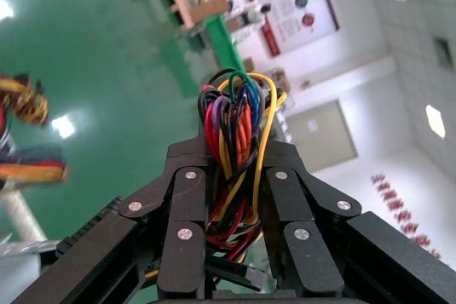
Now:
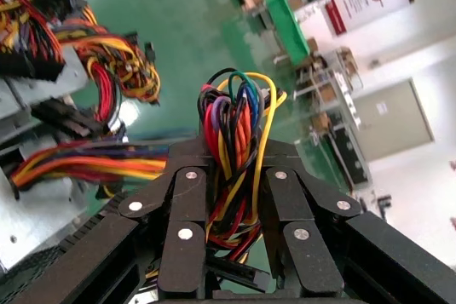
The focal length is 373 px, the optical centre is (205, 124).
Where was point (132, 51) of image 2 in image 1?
[24, 87]
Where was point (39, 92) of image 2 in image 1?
out of view
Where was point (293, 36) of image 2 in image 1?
[231, 56]
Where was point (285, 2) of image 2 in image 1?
[222, 24]
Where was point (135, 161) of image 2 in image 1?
[7, 166]
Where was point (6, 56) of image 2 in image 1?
out of view
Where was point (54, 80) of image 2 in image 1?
out of view
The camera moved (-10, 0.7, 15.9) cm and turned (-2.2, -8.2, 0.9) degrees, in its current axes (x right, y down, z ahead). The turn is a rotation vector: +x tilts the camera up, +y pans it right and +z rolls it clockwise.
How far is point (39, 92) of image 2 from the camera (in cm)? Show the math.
Match in image 1: out of view, so can't triangulate
Depth by eye ~ 28.1 cm
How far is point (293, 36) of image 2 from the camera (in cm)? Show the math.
Match in image 1: (231, 56)
Lens distortion: small
Corrected for the turn = (231, 56) rotated by (2.2, 8.2, -0.9) degrees = (285, 39)
Disparity in x = 285 - 293 = -8 px, too small to triangulate
Depth by eye ~ 550.2 cm
